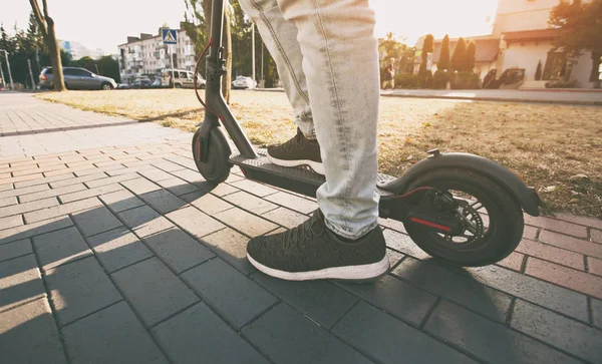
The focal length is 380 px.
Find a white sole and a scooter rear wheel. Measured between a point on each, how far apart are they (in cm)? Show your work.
White sole: pixel (329, 272), depth ≈ 69.3 cm
Scooter rear wheel: pixel (479, 214), depth ≈ 71.9 cm
Difference across the image ≈ 30.7 cm
Depth difference = 71.9 − 69.3 = 2.6 cm
Straight-line distance = √(difference across the image² + depth difference²) = √(30.7² + 2.6²) = 30.8 cm
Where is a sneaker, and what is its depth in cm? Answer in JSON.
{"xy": [319, 254], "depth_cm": 68.9}
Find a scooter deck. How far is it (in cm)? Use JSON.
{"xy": [288, 174], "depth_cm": 92.9}
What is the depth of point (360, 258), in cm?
67.3
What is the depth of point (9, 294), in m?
0.67
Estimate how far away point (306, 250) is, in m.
0.70
